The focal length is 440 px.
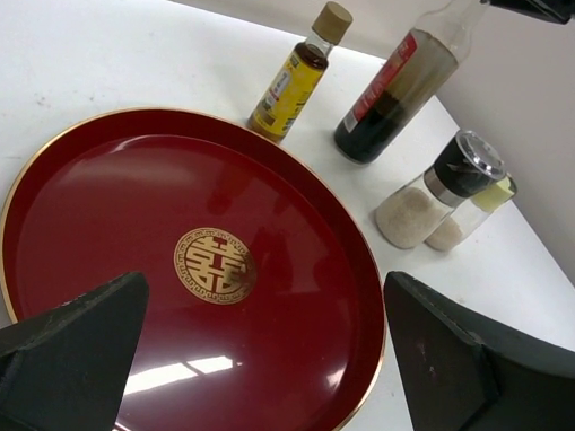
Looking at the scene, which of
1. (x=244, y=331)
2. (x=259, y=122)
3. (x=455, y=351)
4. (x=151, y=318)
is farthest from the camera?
(x=259, y=122)

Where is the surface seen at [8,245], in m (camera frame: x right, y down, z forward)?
(-0.171, 0.018, 0.263)

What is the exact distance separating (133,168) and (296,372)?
212mm

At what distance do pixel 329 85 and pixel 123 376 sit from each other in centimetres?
57.4

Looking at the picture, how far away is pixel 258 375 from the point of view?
0.310m

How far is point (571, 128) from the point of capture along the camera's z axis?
2.339 feet

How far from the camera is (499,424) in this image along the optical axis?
72mm

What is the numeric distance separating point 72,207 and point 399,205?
315 mm

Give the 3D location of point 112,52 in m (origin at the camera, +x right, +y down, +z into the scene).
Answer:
(-0.178, -0.165, 0.446)

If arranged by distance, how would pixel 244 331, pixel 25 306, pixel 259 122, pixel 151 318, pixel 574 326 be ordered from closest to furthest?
pixel 25 306
pixel 151 318
pixel 244 331
pixel 259 122
pixel 574 326

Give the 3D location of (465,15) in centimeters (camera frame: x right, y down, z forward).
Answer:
(17.2, -19.4, 43.4)

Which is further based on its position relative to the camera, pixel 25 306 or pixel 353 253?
pixel 353 253

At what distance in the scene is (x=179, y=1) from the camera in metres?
0.604

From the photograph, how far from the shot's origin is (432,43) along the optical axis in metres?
0.450

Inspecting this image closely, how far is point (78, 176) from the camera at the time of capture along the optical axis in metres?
0.335

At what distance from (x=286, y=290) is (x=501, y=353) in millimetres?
298

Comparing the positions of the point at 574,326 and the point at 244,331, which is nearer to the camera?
the point at 244,331

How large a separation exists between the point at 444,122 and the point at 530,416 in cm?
77.9

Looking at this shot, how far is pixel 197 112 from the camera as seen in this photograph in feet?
1.358

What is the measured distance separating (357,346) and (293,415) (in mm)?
89

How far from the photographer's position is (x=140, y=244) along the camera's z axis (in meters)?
0.327

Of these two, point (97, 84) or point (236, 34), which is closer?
point (97, 84)

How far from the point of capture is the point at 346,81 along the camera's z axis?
67.4 cm
